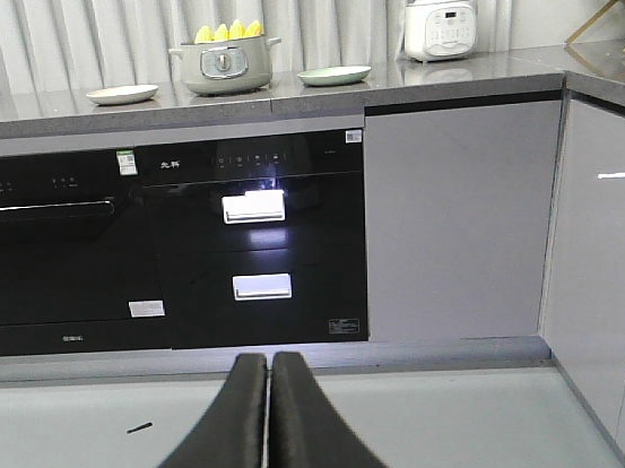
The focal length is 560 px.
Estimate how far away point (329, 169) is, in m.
1.42
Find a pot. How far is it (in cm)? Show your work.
Pixel: (233, 65)
Opposite edges: (182, 71), (271, 61)
Size in pixels = sqrt((271 - 182)**2 + (71 - 61)**2) = 90 px
Real size ~ 23.5 cm
Distance from the camera = focal length * real size / size in pixels = 560 * 23.5 / 90 = 146.2 cm
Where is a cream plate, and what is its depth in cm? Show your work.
Pixel: (130, 93)
Opposite edges: (90, 98), (156, 91)
Size in pixels = sqrt((156 - 90)**2 + (98 - 91)**2) = 66 px
Real size ~ 17.3 cm
Distance from the camera = focal length * real size / size in pixels = 560 * 17.3 / 66 = 146.8 cm
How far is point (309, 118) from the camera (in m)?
1.37
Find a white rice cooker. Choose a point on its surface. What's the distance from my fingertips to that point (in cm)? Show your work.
Where the fingertips would meet: at (269, 394), depth ~ 12.0 cm
White rice cooker: at (440, 27), depth ~ 164.5 cm
Forward = object depth - fingertip depth = 164.5 - 12.0 = 152.5 cm
Right of the fingertips ~ 49.7 cm
Down from the fingertips ~ -69.1 cm
Total distance = sqrt(forward**2 + right**2 + down**2) = sqrt(152.5**2 + 49.7**2 + (-69.1)**2) = 174.6 cm
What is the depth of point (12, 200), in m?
1.51
